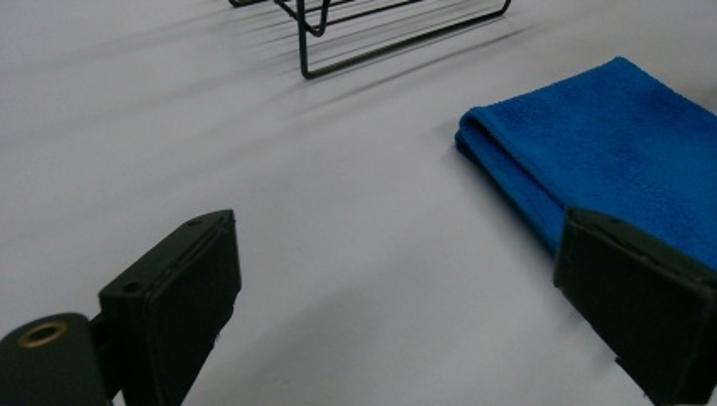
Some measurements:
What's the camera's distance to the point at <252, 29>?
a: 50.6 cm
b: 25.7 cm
b: 25.7 cm
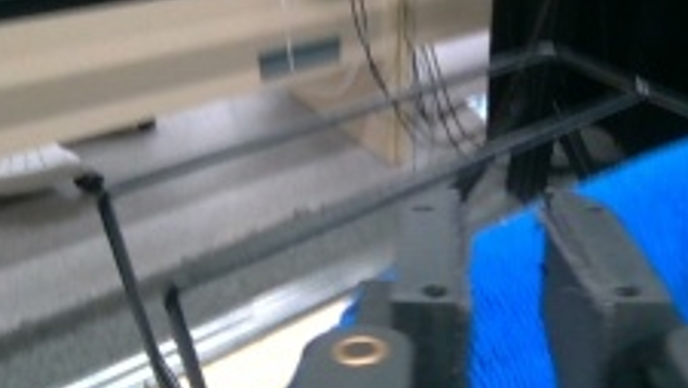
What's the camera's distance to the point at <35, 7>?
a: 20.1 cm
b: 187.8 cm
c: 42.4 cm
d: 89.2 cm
d: 89.2 cm
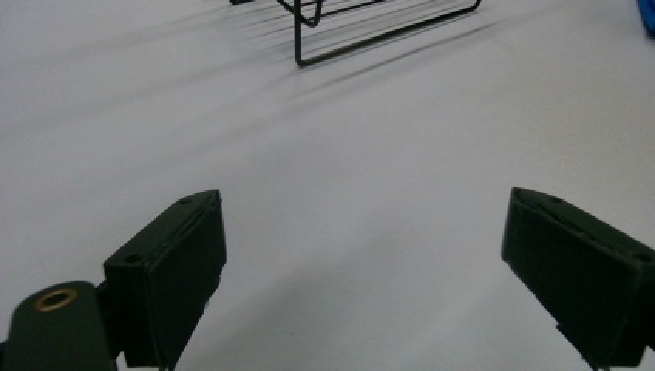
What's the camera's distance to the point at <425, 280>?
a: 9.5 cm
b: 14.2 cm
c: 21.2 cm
b: 14.2 cm
